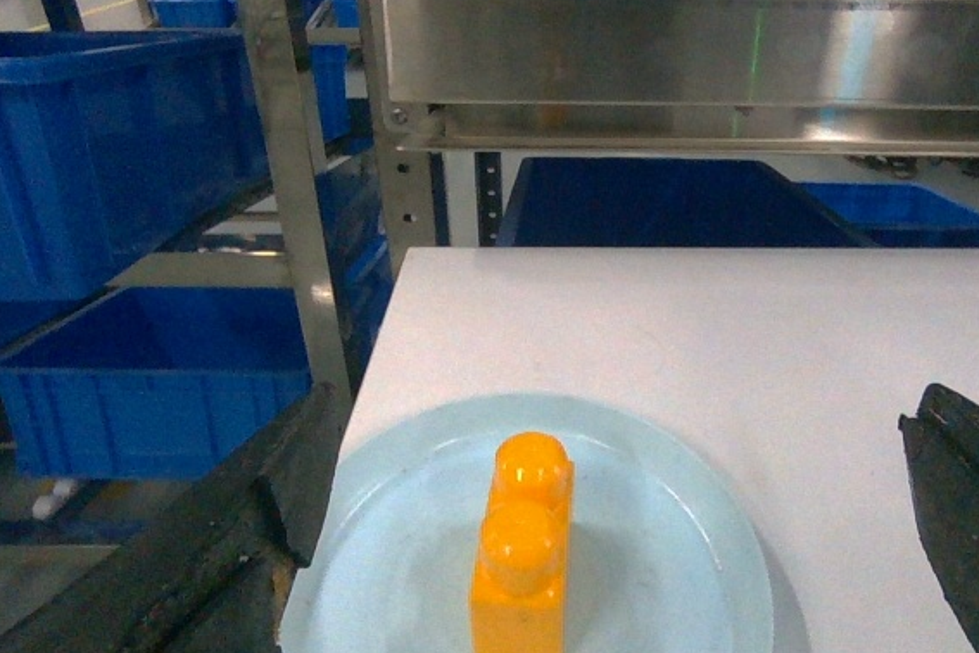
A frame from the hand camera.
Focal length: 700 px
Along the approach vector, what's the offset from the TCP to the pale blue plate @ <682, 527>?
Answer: Approx. 11.5 centimetres.
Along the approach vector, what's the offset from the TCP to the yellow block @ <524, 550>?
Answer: Approx. 6.7 centimetres.
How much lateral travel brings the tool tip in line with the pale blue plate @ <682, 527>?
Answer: 4.3 centimetres right to line up with the pale blue plate @ <682, 527>.
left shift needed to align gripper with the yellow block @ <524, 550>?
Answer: Yep.
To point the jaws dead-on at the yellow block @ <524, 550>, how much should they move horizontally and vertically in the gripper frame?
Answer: Aligning the claw with the yellow block @ <524, 550> in gripper coordinates takes 1.9 centimetres left and 11.9 centimetres down.
